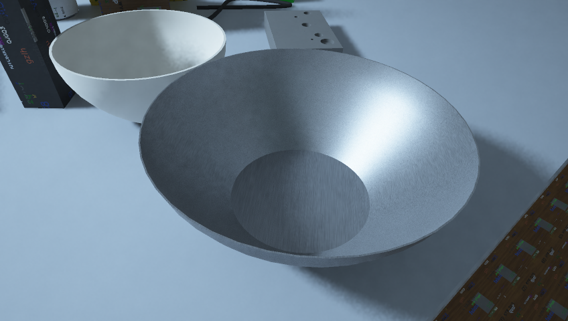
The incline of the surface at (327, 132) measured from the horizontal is 48°.
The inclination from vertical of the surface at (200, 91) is 27°.
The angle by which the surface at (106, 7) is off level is 90°.
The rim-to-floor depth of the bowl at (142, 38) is 7.4 centimeters.
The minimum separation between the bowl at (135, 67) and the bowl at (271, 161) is 0.9 centimeters.
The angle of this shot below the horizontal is 42°.
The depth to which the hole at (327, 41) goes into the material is 0.5 centimeters.
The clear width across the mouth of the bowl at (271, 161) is 23.5 centimeters.
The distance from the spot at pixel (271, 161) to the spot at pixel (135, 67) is 21.9 centimeters.
